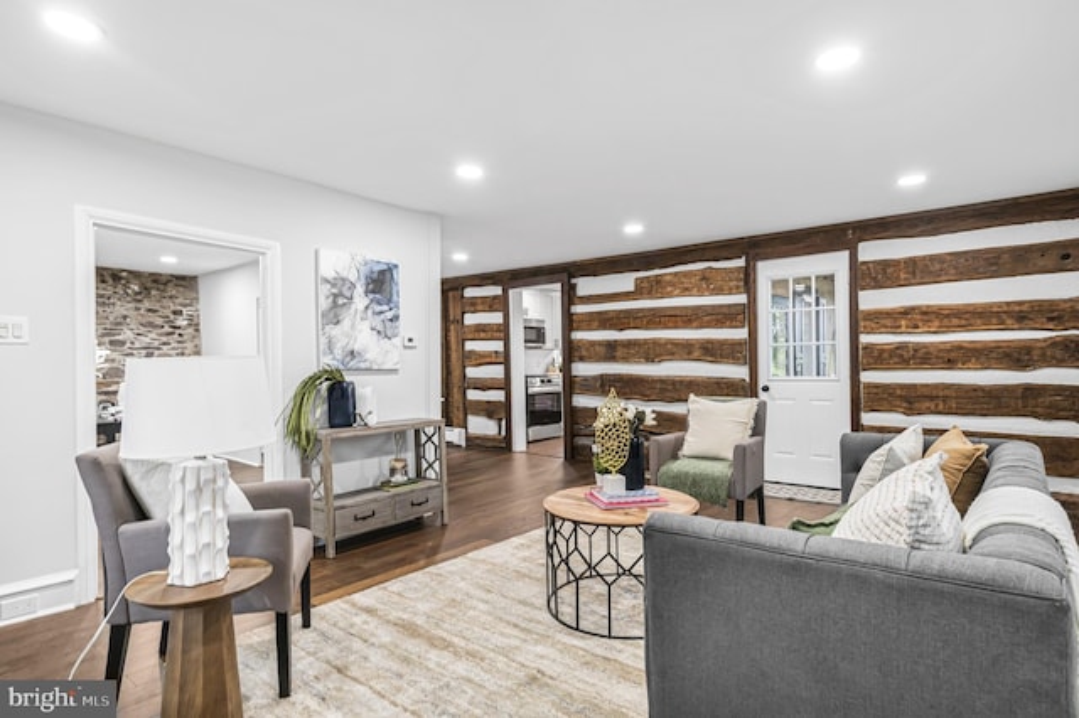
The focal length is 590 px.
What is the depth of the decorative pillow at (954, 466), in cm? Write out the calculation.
Edges: (940, 435), (978, 494)
Actual span ≈ 26.5 cm
Span in pixels = sqrt((978 - 940)^2 + (494 - 435)^2) = 70 px
Distance from the camera = focal length * actual span / span in pixels = 590 * 26.5 / 70 = 223.4 cm
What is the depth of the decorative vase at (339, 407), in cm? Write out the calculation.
Edges: (341, 380), (341, 428)
Actual span ≈ 30.6 cm
Span in pixels = 428 - 380 = 48 px
Distance from the camera = focal length * actual span / span in pixels = 590 * 30.6 / 48 = 376.1 cm
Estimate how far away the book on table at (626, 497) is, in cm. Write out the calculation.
Edges: (586, 497), (666, 500)
Actual span ≈ 37.1 cm
Span in pixels = sqrt((666 - 586)^2 + (500 - 497)^2) = 80 px
Distance from the camera = focal length * actual span / span in pixels = 590 * 37.1 / 80 = 273.6 cm
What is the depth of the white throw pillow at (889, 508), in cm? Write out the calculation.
Edges: (830, 533), (963, 533)
Actual span ≈ 30.3 cm
Span in pixels = 963 - 830 = 133 px
Distance from the camera = focal length * actual span / span in pixels = 590 * 30.3 / 133 = 134.4 cm
